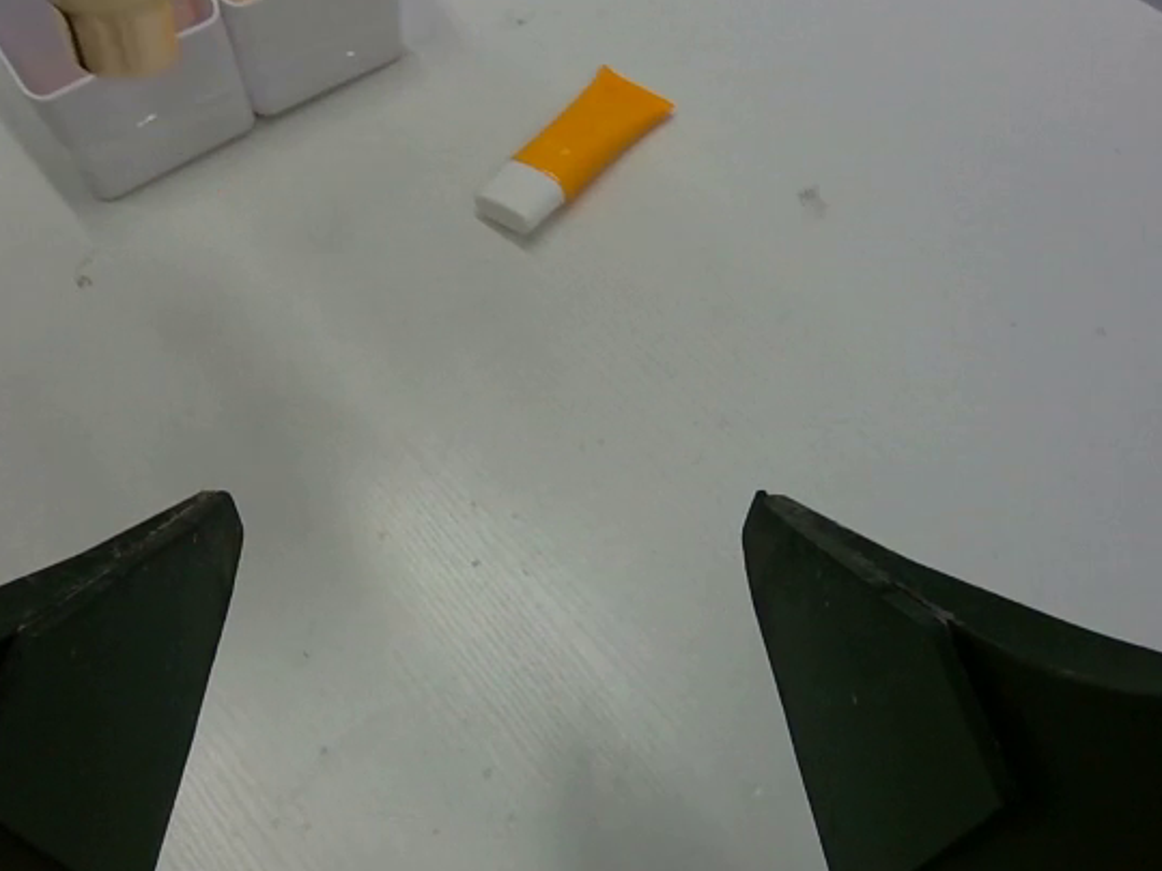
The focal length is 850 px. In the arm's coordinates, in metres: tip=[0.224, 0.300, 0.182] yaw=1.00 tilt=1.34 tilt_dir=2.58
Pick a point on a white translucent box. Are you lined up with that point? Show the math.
White translucent box: at (136, 127)
Spot straight below the gripper: (497, 682)
Error right in the image ~ -0.169 m
Error up in the image ~ 0.242 m
Image right, in the arm's axes = (cos(yaw), sin(yaw)) = (cos(1.00), sin(1.00)) = (0.540, 0.841)
Image up, in the arm's axes = (-sin(yaw), cos(yaw)) = (-0.841, 0.540)
Move = error right * image right + error up * image up = -0.169 * (0.540, 0.841) + 0.242 * (-0.841, 0.540) = (-0.295, -0.011) m
Target = tip + move = (0.224, 0.300) + (-0.295, -0.011) = (-0.071, 0.289) m
Distance to move = sqrt((-0.295)**2 + (-0.011)**2) = 0.295 m
Lined up (within 0.02 m)? 0.295 >= 0.02, so no
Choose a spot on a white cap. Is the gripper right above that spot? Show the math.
White cap: at (519, 196)
Spot straight below the gripper: (497, 682)
Error right in the image ~ 0.011 m
Error up in the image ~ 0.214 m
Image right, in the arm's axes = (cos(yaw), sin(yaw)) = (cos(1.00), sin(1.00)) = (0.540, 0.841)
Image up, in the arm's axes = (-sin(yaw), cos(yaw)) = (-0.841, 0.540)
Move = error right * image right + error up * image up = 0.011 * (0.540, 0.841) + 0.214 * (-0.841, 0.540) = (-0.174, 0.125) m
Target = tip + move = (0.224, 0.300) + (-0.174, 0.125) = (0.050, 0.425) m
Distance to move = sqrt((-0.174)**2 + 0.125**2) = 0.214 m
Lined up (within 0.02 m)? 0.214 >= 0.02, so no
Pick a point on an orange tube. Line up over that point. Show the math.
Orange tube: at (614, 115)
Spot straight below the gripper: (497, 682)
Error right in the image ~ 0.059 m
Error up in the image ~ 0.271 m
Image right, in the arm's axes = (cos(yaw), sin(yaw)) = (cos(1.00), sin(1.00)) = (0.540, 0.841)
Image up, in the arm's axes = (-sin(yaw), cos(yaw)) = (-0.841, 0.540)
Move = error right * image right + error up * image up = 0.059 * (0.540, 0.841) + 0.271 * (-0.841, 0.540) = (-0.196, 0.196) m
Target = tip + move = (0.224, 0.300) + (-0.196, 0.196) = (0.028, 0.496) m
Distance to move = sqrt((-0.196)**2 + 0.196**2) = 0.277 m
Lined up to begin with (within 0.02 m)? 0.277 >= 0.02, so no
